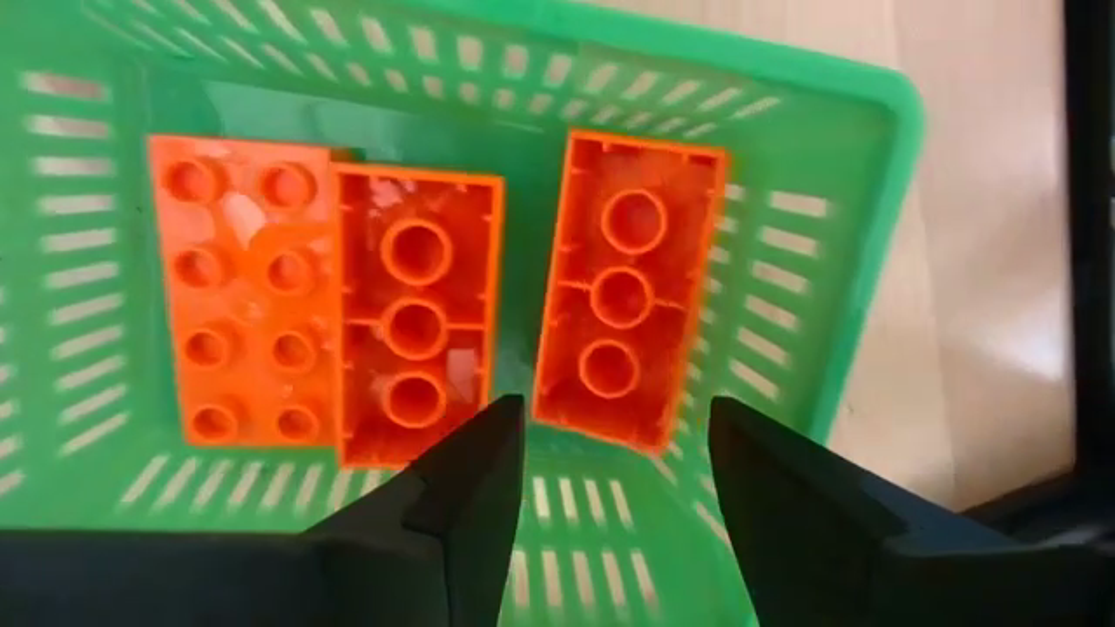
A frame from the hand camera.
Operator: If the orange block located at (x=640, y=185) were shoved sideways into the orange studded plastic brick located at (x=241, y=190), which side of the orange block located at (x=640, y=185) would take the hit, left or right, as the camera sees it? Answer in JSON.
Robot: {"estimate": "left"}
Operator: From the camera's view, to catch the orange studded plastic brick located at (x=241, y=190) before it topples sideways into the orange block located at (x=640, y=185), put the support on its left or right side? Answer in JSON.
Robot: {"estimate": "right"}
